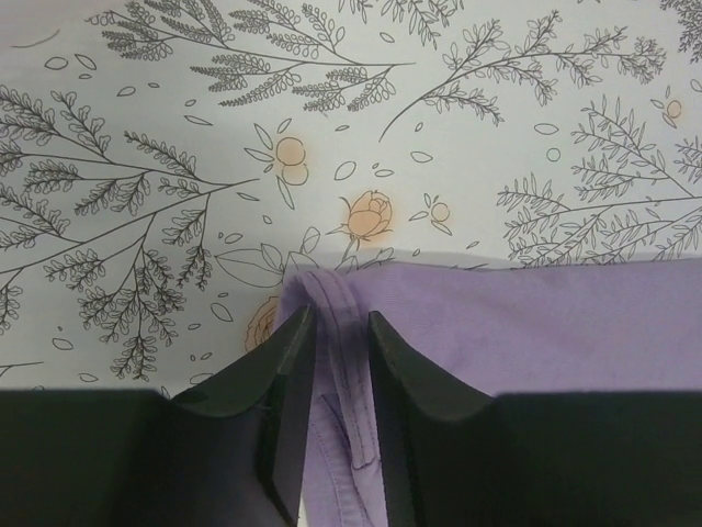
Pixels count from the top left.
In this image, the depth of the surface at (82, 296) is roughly 15.1 centimeters.
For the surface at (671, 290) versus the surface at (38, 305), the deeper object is the surface at (671, 290).
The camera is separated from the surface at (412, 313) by 17.3 centimeters.
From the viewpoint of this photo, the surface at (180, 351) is 16.2 centimeters away.
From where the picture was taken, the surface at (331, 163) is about 16.0 centimeters away.
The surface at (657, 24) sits 17.7 centimeters from the camera.
